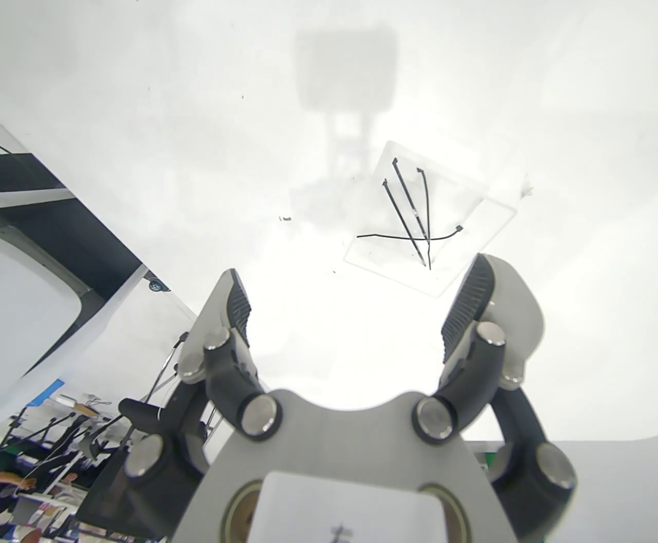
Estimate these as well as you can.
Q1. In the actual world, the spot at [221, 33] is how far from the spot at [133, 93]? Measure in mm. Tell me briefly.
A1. Roughly 89 mm.

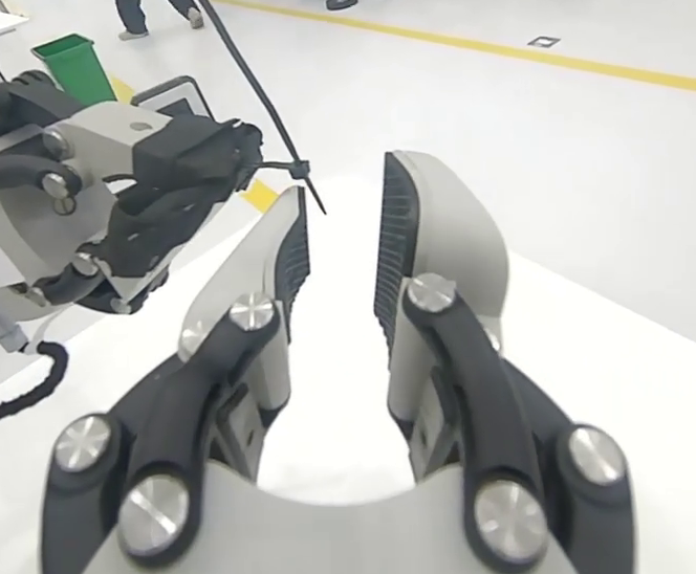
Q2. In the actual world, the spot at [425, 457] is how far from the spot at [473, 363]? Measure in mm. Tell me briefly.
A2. Roughly 20 mm.

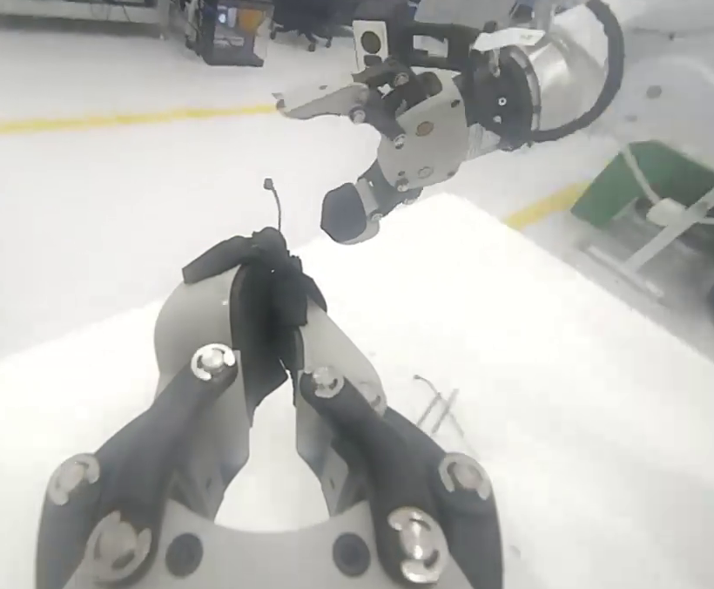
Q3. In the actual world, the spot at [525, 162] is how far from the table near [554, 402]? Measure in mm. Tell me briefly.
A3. Roughly 2977 mm.

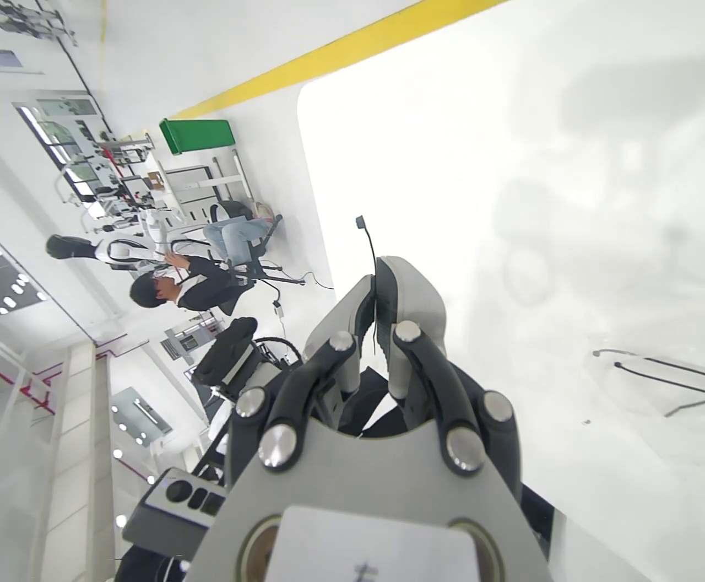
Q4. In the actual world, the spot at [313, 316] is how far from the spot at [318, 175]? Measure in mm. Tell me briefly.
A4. Roughly 2410 mm.

